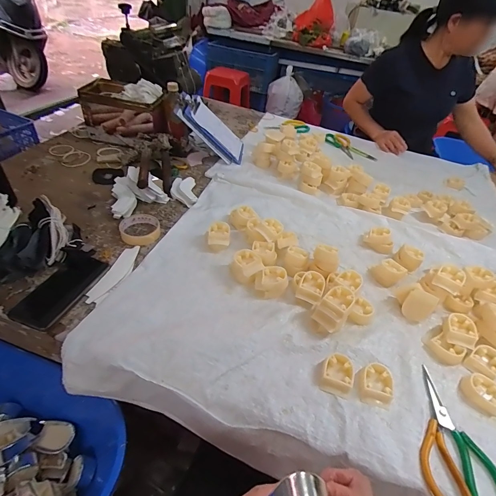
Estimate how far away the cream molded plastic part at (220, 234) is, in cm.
66.4
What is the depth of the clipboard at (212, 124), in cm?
94.7
